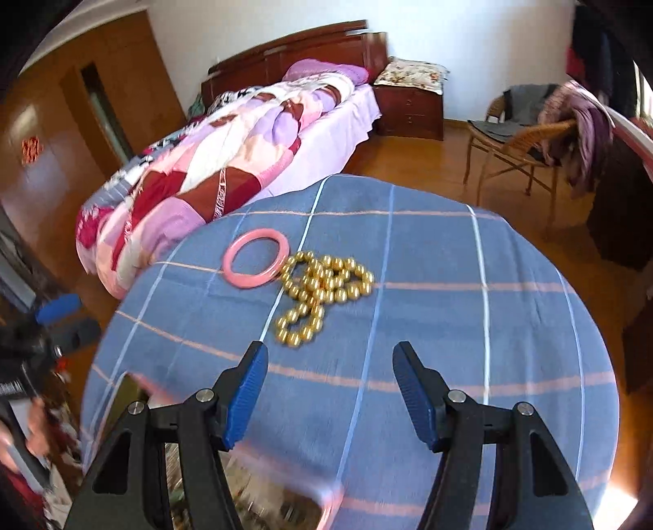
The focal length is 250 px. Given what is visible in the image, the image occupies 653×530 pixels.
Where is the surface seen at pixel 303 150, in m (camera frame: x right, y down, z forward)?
(-0.099, -0.502, 0.873)

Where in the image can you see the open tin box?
(245, 501)

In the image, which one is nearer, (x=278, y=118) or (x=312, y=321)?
(x=312, y=321)

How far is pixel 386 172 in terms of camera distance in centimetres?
142.3

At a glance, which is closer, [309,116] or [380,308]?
[380,308]

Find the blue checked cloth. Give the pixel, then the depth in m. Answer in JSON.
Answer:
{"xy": [469, 326], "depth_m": 0.173}

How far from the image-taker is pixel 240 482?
0.430 feet

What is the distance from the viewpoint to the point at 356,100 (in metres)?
1.269

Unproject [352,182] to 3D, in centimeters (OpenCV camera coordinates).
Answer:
(2.9, -12.7, 30.8)

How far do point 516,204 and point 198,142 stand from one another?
1534 millimetres

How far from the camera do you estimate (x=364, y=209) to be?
273mm

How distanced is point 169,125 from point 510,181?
3.718 meters

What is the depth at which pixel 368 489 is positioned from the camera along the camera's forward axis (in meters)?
0.120

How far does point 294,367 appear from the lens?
188 mm

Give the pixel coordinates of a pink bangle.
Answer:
(256, 264)

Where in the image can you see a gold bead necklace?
[323,290]

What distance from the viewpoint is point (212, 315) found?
235 mm

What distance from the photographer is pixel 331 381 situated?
0.573 ft

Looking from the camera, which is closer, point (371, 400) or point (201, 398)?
point (201, 398)

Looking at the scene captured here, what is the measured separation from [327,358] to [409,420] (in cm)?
7.8

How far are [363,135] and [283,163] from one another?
902 mm
